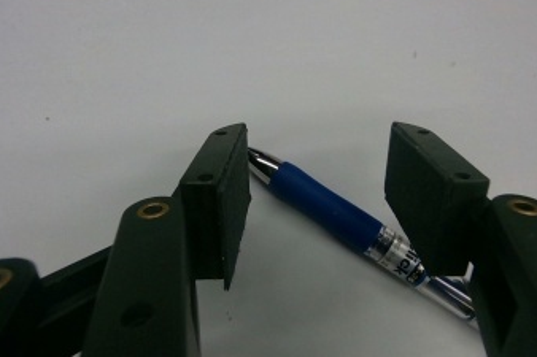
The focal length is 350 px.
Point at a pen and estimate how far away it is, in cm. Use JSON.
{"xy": [378, 241], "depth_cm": 10.9}
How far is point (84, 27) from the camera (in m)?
0.144
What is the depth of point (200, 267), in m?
0.077
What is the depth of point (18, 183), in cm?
11.0
